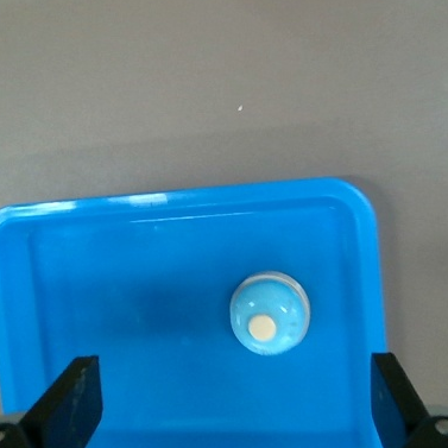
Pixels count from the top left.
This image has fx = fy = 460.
Left or right: where is the blue tray at (x=126, y=279) relative to the jaws? Answer: left
Along the approach direction, how far must the gripper still advance to reach the blue tray at (x=126, y=279)? Answer: about 237 mm
